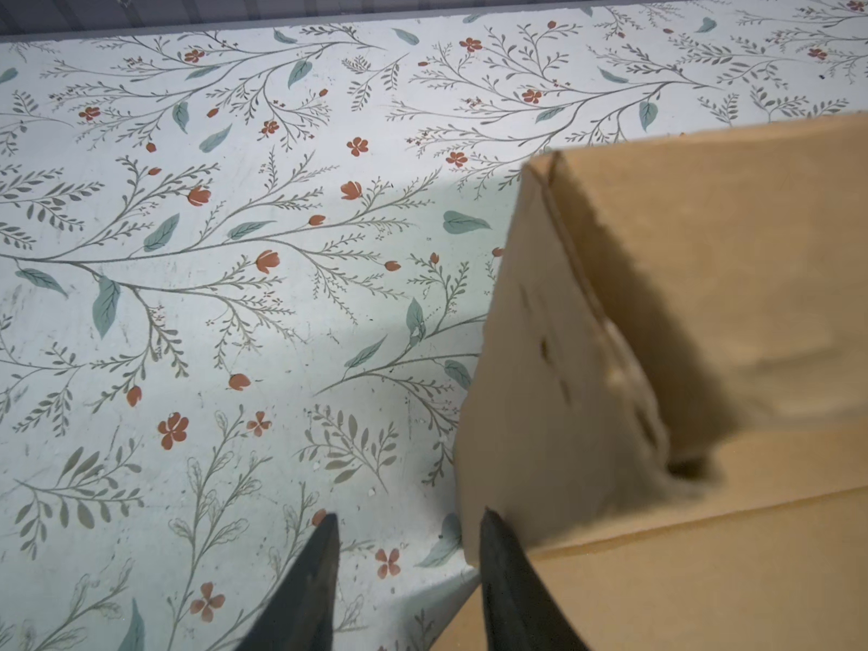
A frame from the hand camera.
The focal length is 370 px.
Could you tell me the side and height adjustment to line the gripper up with the cardboard at column 709, row 306? 4.2 centimetres to the right and 6.7 centimetres up
